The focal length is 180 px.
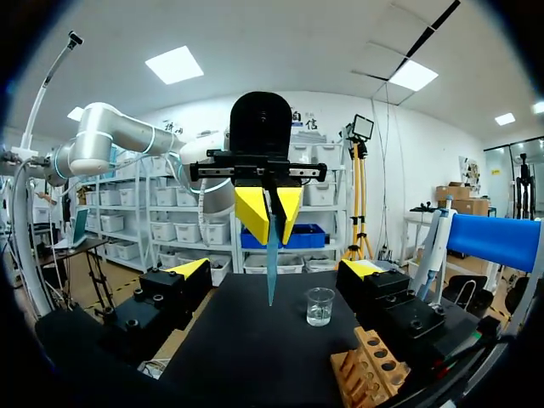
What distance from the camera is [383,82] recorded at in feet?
5.941

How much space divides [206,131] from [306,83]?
1.538m

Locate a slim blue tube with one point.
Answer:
[270,254]

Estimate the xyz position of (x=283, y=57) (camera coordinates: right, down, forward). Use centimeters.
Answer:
(9.1, -164.6, 161.4)

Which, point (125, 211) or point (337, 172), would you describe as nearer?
point (337, 172)

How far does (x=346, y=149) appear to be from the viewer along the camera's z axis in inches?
69.63

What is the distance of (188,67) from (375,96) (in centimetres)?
274.2

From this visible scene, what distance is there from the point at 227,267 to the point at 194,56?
2.458m

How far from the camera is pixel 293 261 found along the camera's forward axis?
2.009 metres

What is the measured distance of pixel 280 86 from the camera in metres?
2.241

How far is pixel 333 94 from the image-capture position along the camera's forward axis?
233.9cm

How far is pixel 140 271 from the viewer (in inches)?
75.25

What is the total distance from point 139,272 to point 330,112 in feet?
11.968

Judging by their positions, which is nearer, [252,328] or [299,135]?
[252,328]

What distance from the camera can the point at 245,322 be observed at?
361 millimetres

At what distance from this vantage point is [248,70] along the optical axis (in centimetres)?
185.8

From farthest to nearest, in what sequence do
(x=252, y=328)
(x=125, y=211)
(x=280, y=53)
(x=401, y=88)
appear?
(x=125, y=211), (x=401, y=88), (x=280, y=53), (x=252, y=328)

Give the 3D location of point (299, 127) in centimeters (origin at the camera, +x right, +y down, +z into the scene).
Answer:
(33.1, -97.8, 233.9)
